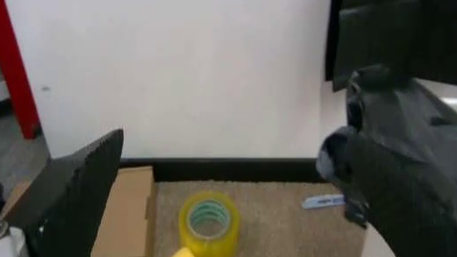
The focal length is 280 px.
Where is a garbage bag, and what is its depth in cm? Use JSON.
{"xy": [419, 190], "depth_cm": 8.6}
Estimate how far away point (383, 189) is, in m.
0.100
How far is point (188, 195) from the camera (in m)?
0.672
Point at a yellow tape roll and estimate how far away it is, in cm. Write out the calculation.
Pixel: (213, 247)
Opposite edges: (179, 229), (238, 229)
Size in pixels = 238 - 179 = 59 px
True size ≈ 11.5 cm
Depth = focal length · true size / size in pixels = 280 · 11.5 / 59 = 54.6 cm
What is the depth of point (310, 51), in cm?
56.6
